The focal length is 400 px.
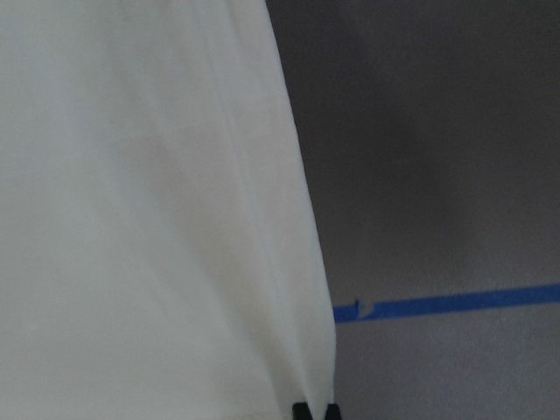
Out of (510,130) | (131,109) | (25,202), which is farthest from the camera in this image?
(25,202)

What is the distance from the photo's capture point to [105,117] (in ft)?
0.711

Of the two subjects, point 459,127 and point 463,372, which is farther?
point 463,372

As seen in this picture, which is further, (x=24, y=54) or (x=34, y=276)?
(x=34, y=276)

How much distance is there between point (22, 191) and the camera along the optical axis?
234 mm

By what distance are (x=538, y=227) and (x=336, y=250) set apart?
10.1 centimetres

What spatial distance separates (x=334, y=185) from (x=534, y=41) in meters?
0.110

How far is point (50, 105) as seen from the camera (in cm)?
22.0

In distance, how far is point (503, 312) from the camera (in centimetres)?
21.7

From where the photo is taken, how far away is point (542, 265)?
20.7cm

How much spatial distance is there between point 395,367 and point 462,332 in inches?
1.68

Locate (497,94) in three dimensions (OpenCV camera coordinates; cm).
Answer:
(10.0, -5.3, 18.7)

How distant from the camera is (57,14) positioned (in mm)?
204

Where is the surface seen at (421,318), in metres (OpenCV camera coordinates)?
(0.078, 0.061, 0.224)

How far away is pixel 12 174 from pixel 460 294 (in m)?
0.260

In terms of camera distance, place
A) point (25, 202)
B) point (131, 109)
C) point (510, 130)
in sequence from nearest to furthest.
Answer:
point (510, 130)
point (131, 109)
point (25, 202)

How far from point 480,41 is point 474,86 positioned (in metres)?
0.019

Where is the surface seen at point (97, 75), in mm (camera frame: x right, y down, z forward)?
(-96, -69, 211)

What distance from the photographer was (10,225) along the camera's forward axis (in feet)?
0.779

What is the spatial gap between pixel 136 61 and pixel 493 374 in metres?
0.256

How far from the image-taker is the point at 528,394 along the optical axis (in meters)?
0.226

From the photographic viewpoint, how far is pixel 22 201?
0.235m

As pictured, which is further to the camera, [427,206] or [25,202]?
[25,202]
